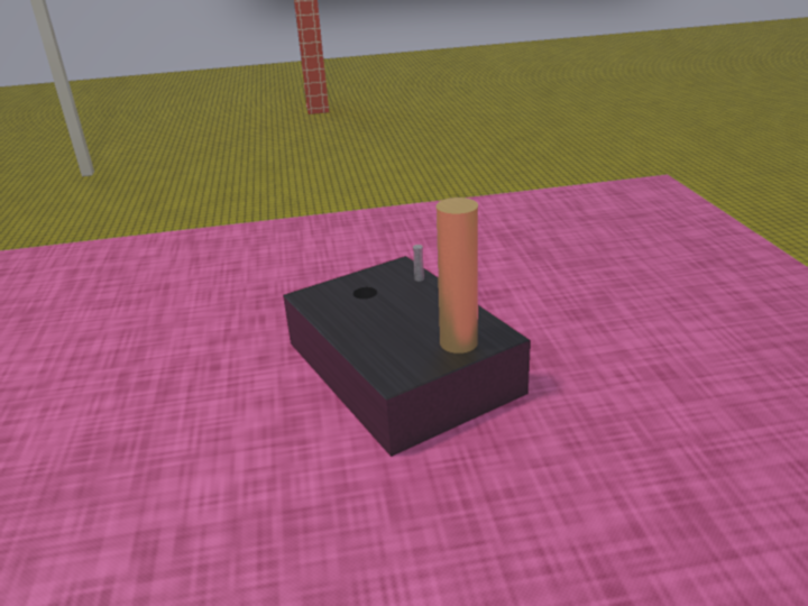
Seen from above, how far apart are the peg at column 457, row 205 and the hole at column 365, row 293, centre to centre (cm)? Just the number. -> 5.7
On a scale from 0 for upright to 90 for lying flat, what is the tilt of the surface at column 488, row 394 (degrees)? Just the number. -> 0
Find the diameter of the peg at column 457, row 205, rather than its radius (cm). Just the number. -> 1.4
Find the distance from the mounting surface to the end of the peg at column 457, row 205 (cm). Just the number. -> 5.6
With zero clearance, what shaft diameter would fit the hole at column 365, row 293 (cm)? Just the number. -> 1.1
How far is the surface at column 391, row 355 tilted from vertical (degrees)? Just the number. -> 90
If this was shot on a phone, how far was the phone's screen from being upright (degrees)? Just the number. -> 30
